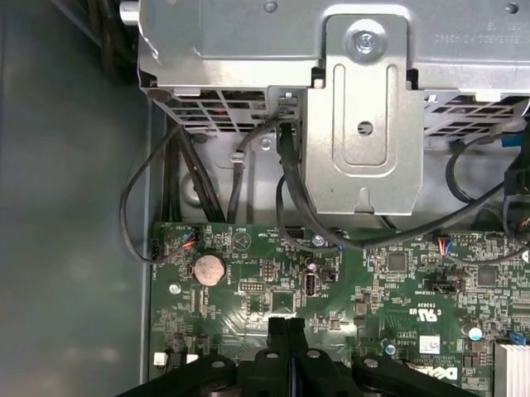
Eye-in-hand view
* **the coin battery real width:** 2.1 centimetres
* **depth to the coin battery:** 21.2 centimetres
